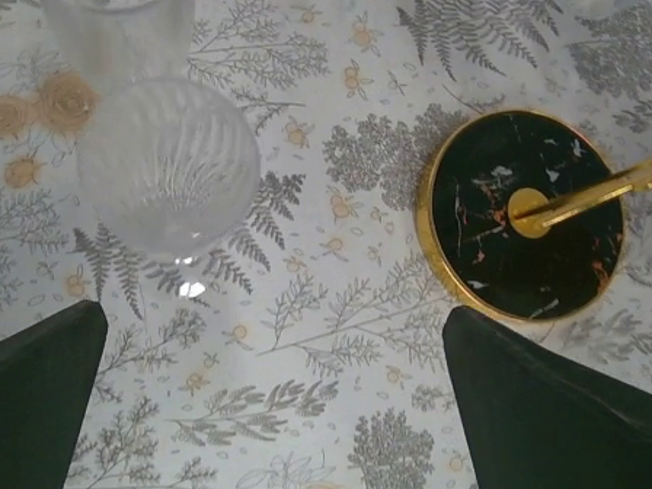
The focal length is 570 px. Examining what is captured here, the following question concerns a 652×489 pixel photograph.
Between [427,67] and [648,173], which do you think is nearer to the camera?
[648,173]

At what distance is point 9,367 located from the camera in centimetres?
9.6

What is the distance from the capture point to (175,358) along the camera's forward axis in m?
0.351

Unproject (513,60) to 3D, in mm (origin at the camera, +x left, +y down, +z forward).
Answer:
(-145, -144, 452)

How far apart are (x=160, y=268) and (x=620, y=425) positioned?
31.6cm

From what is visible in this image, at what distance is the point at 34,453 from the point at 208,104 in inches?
4.25

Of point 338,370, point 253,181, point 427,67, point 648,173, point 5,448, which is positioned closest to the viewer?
point 5,448

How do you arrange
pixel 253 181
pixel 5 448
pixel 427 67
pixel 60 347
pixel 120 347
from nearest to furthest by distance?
pixel 5 448, pixel 60 347, pixel 253 181, pixel 120 347, pixel 427 67

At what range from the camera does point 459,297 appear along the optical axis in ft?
1.325

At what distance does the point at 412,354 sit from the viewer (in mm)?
391

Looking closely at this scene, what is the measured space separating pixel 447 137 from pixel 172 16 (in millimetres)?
280

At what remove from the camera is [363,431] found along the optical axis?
373mm

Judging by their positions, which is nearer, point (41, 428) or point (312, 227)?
point (41, 428)

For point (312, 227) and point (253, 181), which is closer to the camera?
point (253, 181)

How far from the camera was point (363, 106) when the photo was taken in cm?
41.3

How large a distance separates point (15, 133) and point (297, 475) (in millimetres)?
284

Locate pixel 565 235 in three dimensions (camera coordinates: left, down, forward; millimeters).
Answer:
(-168, -7, 413)

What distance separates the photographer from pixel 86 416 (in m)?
0.332

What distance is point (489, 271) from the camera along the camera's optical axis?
1.290 feet

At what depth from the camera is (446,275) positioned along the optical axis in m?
0.394

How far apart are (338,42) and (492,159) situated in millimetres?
140

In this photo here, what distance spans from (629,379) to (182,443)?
323 mm

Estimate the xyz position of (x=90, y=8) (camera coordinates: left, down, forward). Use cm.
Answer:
(6.9, -7.0, 16.1)
